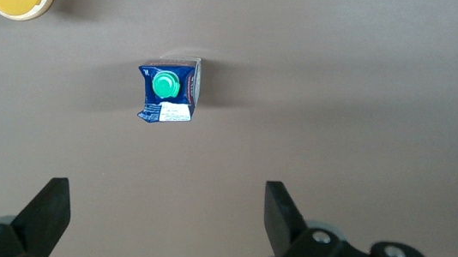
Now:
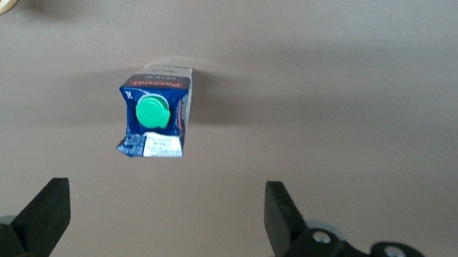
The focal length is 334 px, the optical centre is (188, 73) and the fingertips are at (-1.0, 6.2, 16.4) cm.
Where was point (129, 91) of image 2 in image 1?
[146, 69]
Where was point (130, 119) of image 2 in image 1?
[148, 91]
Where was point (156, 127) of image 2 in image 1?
[169, 97]
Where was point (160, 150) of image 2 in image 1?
[173, 115]
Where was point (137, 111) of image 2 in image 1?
[153, 85]
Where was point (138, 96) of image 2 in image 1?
[154, 73]
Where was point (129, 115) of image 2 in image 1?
[147, 88]
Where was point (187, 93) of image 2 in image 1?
[194, 71]
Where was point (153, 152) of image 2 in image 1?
[167, 118]
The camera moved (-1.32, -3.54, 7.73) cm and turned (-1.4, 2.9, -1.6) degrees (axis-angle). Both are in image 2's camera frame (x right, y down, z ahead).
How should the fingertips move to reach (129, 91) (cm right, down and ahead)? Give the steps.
In image 1: (146, 69)
Lens distortion: small
With the camera's turn undone = (146, 69) rotated by (1.4, -2.9, 1.6) degrees = (129, 59)
Disparity in y = 59 - 91 = -32 px
Pixels from centre = 59 - 73 = -14 px
Depth = (focal length · move down - pixels from centre · move ahead) / disparity = (334 · (-3.54) - (-14) · 7.73) / (-32) = (-1182.36 - (-108.22)) / (-32) = -1074.14 / (-32) = 33.6 cm
Right of the camera = (x - centre x) · depth / focal length = (129 - 188) · 33.6 / 334 = -5.9 cm
Down from the camera = (y - centre y) · depth / focal length = (91 - 73) · 33.6 / 334 = 1.8 cm
Offset = (right, down, depth) - fingertips = (-5.9, 1.8, 33.6) - (-1.0, 6.2, 16.4) = (-4.9, -4.4, 17.2) cm
Would closing now pinch that exact spot? no
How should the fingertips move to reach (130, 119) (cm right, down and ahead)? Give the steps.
In image 1: (148, 91)
Lens distortion: small
With the camera's turn undone = (148, 91) rotated by (1.4, -2.9, 1.6) degrees = (130, 82)
Disparity in y = 82 - 119 = -37 px
Pixels from centre = 82 - 73 = 9 px
Depth = (focal length · move down - pixels from centre · move ahead) / disparity = (334 · (-3.54) - 9 · 7.73) / (-37) = (-1182.36 - 69.57) / (-37) = -1251.93 / (-37) = 33.8 cm
Right of the camera = (x - centre x) · depth / focal length = (130 - 188) · 33.8 / 334 = -5.9 cm
Down from the camera = (y - centre y) · depth / focal length = (119 - 73) · 33.8 / 334 = 4.7 cm
Offset = (right, down, depth) - fingertips = (-5.9, 4.7, 33.8) - (-1.0, 6.2, 16.4) = (-4.9, -1.5, 17.4) cm
Would closing now pinch that exact spot? no
